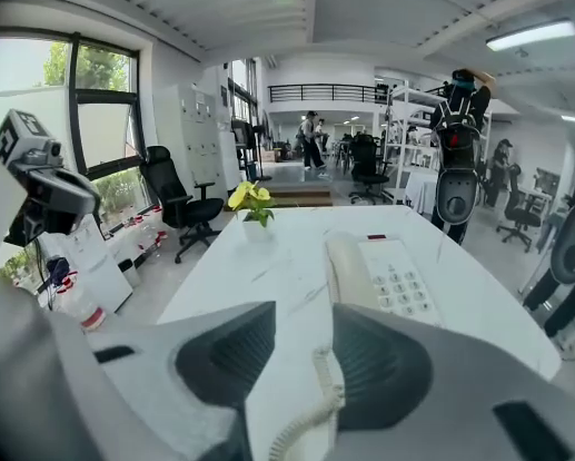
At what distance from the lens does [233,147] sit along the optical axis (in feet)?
9.42

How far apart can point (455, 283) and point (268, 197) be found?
46.0 cm

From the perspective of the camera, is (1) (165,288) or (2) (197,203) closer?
(1) (165,288)

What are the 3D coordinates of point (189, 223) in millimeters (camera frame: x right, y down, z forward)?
(-922, -62, 1488)

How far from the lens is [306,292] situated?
11.58 inches

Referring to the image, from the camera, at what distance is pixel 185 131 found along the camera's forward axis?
5.481 feet

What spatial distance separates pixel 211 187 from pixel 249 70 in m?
5.08

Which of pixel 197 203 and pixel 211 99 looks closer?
pixel 197 203

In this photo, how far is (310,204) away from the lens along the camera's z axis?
103.33 inches

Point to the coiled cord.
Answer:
[301,432]

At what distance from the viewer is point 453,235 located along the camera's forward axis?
1106 millimetres

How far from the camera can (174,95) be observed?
1.42 meters

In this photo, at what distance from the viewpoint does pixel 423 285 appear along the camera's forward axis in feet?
0.70

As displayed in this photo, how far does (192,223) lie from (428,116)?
3.61 meters

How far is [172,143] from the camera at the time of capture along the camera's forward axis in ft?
5.60

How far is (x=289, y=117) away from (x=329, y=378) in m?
5.88

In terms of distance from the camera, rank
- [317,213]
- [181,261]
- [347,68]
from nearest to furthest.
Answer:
[317,213]
[181,261]
[347,68]

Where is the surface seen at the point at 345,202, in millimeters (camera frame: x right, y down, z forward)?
(958, -473, 2658)
